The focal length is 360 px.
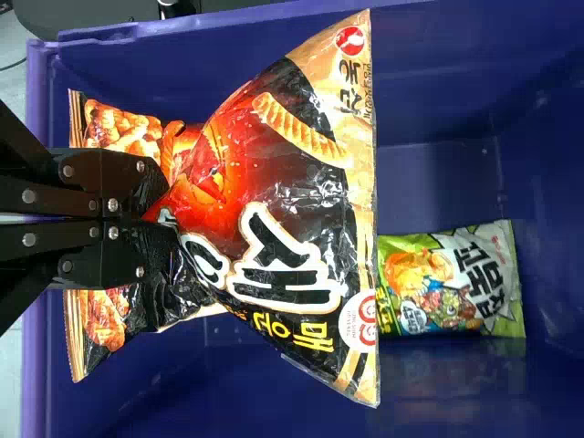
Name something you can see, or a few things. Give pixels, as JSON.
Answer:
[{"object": "snack bag", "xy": [274, 192]}, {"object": "purple crate", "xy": [547, 55]}]

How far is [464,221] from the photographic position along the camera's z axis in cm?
28.8

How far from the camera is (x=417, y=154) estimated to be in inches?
11.86

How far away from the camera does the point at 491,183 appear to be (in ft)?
0.951
